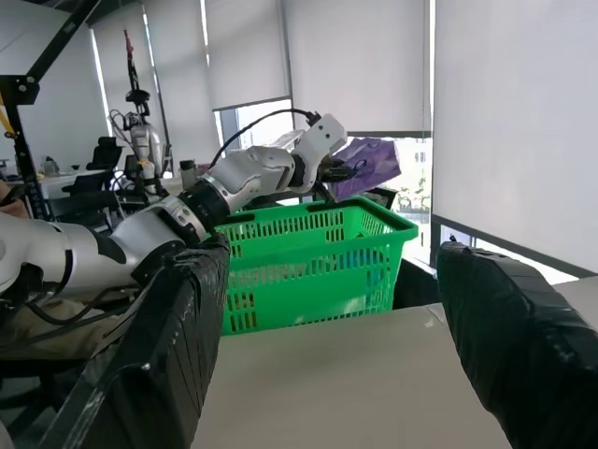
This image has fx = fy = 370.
what's the gap in depth from the spot at [528, 431] to the green basket located at [308, 263]
Measure in mm.
514
What's the camera depth reading for the spot at [576, 146], in mm?
759
Depth of the spot at [441, 210] from the viewer, in mm?
1158
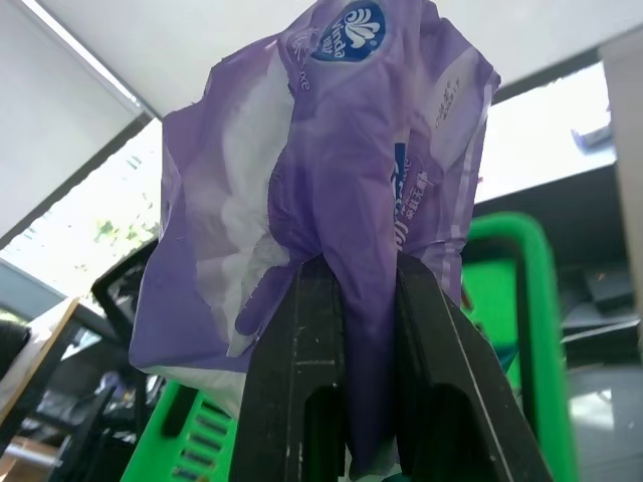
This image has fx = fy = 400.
what's the gap in depth from the spot at [409, 360] to the spot at [238, 343]
Measure in mm.
49
What's the camera depth reading for the purple tissue pack located at [322, 181], in mm?
80
Depth of the spot at [386, 446] from the viewer, in mm?
72
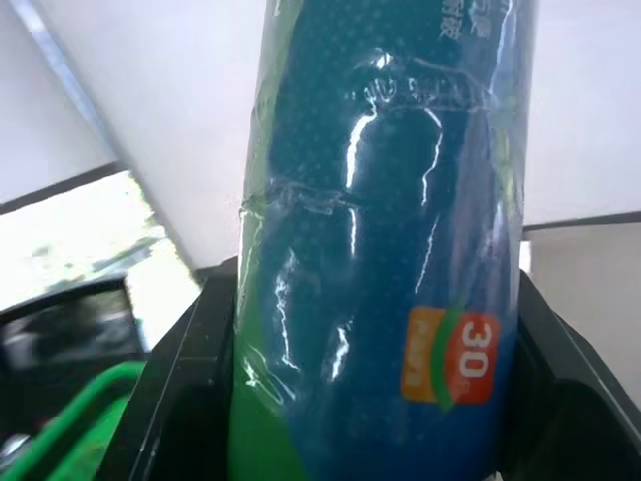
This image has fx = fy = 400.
What's the camera depth reading for the spot at [550, 421], in mm?
59
Depth of the spot at [246, 351] from the viewer, in mm?
61
